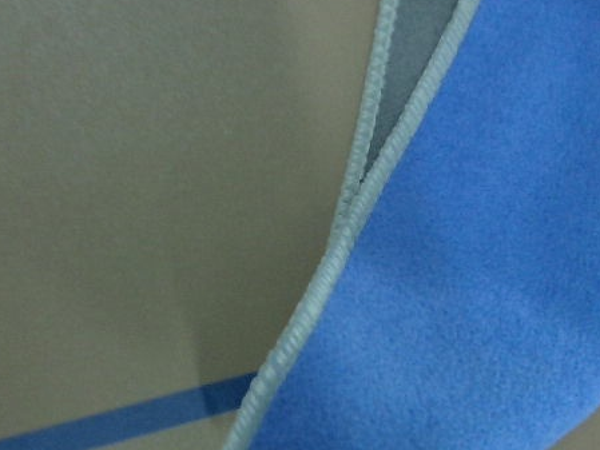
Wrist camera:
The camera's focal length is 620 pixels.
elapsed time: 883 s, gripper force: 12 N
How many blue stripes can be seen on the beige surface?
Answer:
Just one.
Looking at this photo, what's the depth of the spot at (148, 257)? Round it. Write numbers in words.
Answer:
seven inches
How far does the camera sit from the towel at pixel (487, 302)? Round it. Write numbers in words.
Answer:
seven inches
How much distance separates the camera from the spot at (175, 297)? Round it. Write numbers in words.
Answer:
seven inches
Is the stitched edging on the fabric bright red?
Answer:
No, it's a pale grey-green.
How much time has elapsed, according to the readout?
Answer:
883 s
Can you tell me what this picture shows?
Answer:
A close-up of soft blue fabric with pale stitched edging, lying over a beige surface that has a blue stripe.
